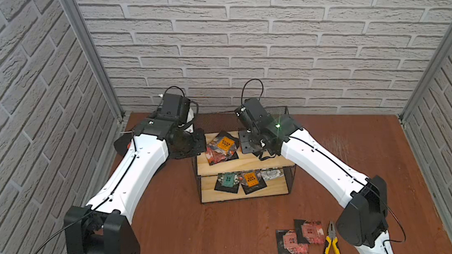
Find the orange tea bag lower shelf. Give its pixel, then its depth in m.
(251, 181), 1.003 m
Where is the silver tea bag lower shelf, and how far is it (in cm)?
(269, 173), 102.6 cm
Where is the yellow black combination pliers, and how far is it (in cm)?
(329, 243), 88.1 cm
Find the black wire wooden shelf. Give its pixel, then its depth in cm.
(223, 172), 86.3 cm
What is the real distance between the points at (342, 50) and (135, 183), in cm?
84.3
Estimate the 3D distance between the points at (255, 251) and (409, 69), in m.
0.85
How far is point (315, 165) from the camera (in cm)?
59.8
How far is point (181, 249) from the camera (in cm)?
88.5
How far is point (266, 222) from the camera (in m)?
0.94
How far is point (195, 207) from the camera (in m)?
0.97
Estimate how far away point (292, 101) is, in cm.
122.1
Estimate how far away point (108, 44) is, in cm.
102.4
